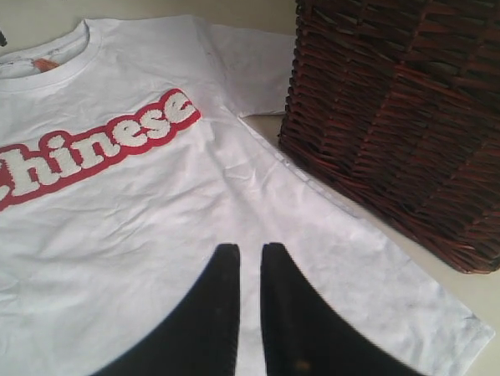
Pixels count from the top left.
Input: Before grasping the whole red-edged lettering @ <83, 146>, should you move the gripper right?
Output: No.
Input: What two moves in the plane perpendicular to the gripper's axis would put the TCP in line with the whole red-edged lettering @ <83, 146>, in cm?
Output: Shift 19.8 cm left and 8.8 cm down.
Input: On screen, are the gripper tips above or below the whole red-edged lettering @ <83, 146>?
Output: In the photo, the gripper tips are below the whole red-edged lettering @ <83, 146>.
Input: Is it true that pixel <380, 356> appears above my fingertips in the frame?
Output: No.
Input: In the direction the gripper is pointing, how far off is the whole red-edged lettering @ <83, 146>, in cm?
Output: 38.1 cm more.
